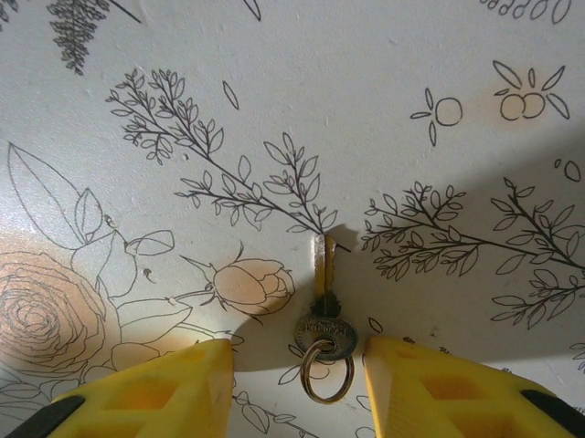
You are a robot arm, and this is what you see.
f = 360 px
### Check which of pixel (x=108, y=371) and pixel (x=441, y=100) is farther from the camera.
Pixel (x=108, y=371) is more distant.

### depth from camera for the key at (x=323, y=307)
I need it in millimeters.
I'd estimate 86 millimeters.

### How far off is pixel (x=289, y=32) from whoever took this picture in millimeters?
Looks like 67 millimeters.

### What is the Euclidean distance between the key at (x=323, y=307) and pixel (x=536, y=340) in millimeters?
approx 56 millimeters

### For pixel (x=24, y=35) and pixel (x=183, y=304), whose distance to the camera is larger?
It's pixel (x=183, y=304).

